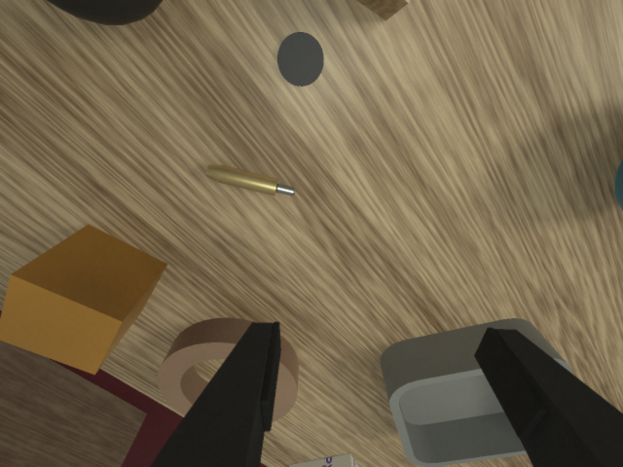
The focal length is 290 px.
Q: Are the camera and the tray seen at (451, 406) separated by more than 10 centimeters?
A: yes
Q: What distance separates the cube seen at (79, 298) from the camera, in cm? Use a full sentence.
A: The scene depth at the cube seen at (79, 298) is 15.0 centimeters.
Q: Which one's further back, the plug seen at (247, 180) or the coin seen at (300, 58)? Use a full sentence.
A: Between the plug seen at (247, 180) and the coin seen at (300, 58), the greater distance from the camera belongs to the plug.
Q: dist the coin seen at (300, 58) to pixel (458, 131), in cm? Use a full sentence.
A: A string stretched from the coin seen at (300, 58) to pixel (458, 131) would measure 9.3 centimeters.
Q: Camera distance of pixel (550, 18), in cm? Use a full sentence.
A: Pixel (550, 18) appears at a camera distance of 13.3 centimeters.
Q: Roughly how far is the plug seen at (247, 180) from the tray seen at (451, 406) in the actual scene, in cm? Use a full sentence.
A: The vector from the plug seen at (247, 180) to the tray seen at (451, 406) has a length of 28.2 centimeters.
